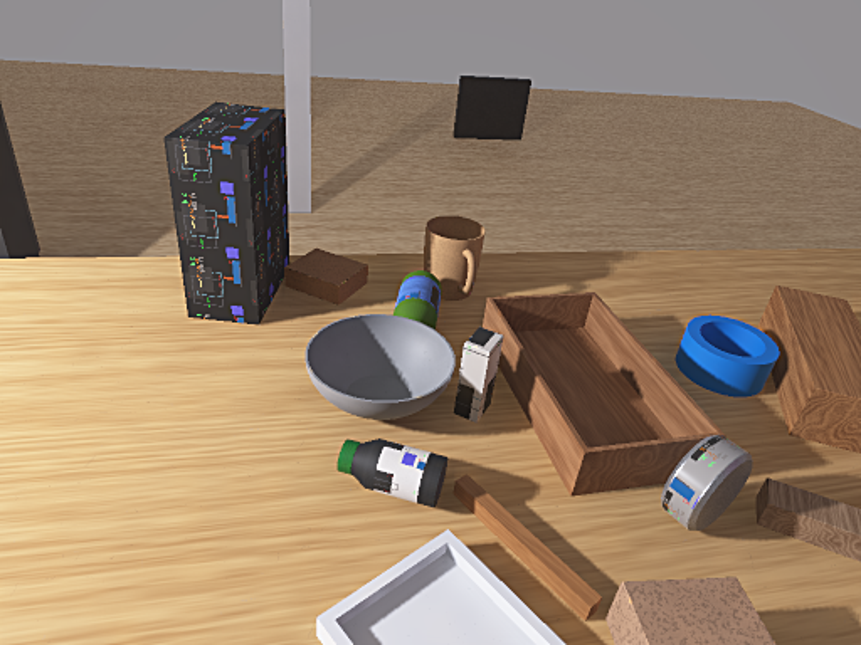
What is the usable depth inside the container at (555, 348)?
0.051 m
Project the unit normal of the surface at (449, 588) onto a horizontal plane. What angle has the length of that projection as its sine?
0 deg
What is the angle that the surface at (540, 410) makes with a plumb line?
0 deg
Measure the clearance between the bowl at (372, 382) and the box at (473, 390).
0.006 m
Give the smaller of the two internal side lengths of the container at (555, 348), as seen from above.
0.138 m
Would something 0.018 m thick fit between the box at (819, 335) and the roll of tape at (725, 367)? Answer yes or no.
no
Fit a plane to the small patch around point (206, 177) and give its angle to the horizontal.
90 deg
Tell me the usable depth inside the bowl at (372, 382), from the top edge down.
0.055 m
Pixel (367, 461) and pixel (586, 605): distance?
0.208 m
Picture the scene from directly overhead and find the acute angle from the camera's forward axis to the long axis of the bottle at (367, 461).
78 deg
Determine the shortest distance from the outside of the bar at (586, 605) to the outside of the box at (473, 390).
0.091 m
